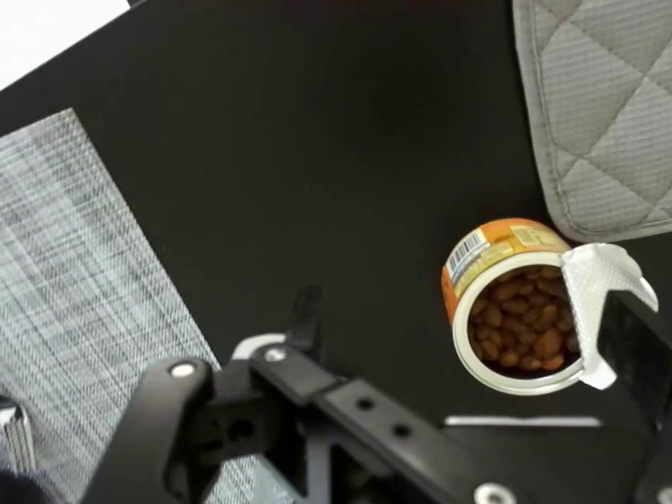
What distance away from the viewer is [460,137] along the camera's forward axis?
0.294 m

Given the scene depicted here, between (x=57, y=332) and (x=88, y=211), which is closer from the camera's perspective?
(x=88, y=211)

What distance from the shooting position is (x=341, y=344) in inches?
13.78

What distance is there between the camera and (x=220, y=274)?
13.26 inches

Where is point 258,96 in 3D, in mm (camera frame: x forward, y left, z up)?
(295, 44, 88)

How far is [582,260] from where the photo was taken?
252 mm

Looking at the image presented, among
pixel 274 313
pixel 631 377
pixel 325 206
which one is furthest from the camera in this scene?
pixel 274 313

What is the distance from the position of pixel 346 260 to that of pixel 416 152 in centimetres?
8.1

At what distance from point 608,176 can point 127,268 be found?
30.1cm

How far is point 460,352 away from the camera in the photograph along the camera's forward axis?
28.0cm

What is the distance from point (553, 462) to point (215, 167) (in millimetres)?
265

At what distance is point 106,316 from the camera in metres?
0.353

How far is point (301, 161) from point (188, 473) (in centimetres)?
23.2

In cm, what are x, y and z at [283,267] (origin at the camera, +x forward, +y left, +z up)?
(33.2, 3.3, -1.0)

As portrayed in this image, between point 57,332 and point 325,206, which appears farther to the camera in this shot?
point 57,332

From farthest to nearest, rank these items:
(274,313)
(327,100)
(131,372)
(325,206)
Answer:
1. (131,372)
2. (274,313)
3. (325,206)
4. (327,100)

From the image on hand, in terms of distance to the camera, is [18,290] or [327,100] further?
[18,290]

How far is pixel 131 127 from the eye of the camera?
0.307 metres

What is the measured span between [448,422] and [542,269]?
14.6cm

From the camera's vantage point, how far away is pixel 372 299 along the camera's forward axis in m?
0.336

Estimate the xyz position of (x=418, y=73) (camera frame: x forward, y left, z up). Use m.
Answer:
(0.283, -0.046, 0.099)

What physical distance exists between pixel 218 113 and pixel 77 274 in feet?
0.474

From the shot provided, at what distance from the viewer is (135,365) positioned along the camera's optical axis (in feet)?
1.202
